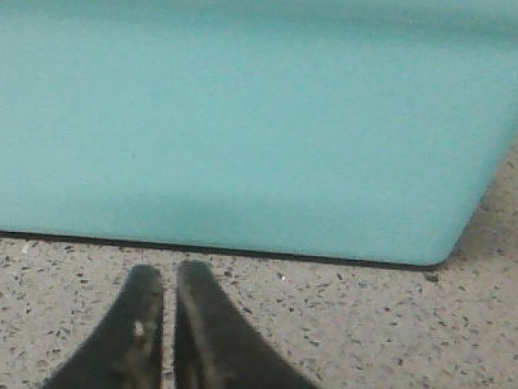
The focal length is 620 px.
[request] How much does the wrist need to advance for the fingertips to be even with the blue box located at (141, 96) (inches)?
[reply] 3.2 inches
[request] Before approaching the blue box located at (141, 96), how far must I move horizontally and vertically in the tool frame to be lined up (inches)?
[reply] Left: 0.3 inches / up: 1.0 inches
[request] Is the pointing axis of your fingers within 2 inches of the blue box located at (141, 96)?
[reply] Yes
